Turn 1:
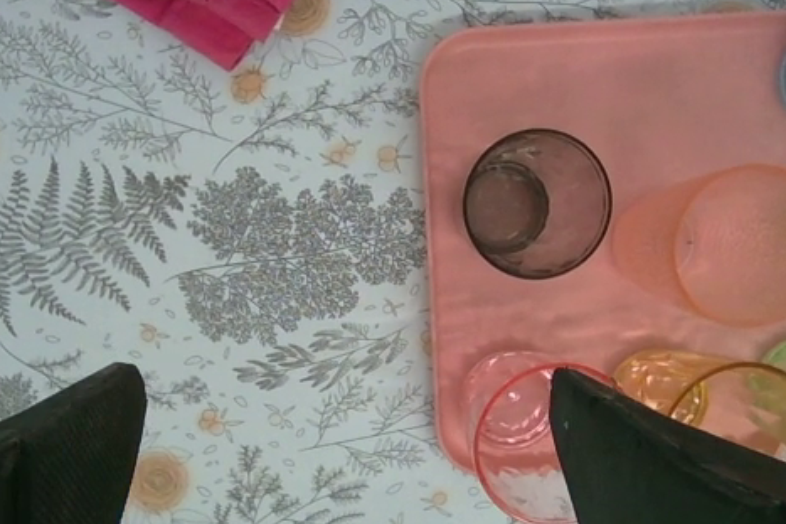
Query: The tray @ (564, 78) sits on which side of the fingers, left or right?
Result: It's right for the tray @ (564, 78).
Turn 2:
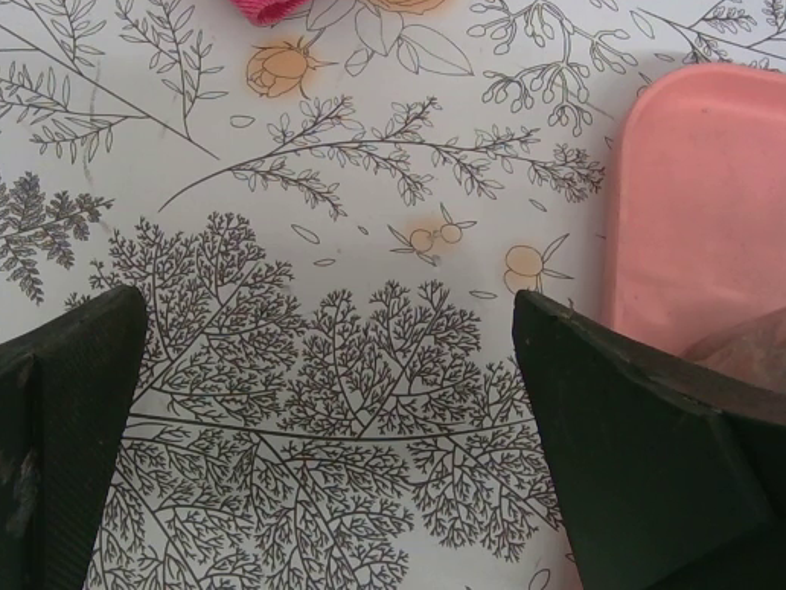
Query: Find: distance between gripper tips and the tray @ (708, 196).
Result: About 122 millimetres.
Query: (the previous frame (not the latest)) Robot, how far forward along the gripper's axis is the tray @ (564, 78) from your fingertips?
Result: Something like 272 millimetres.
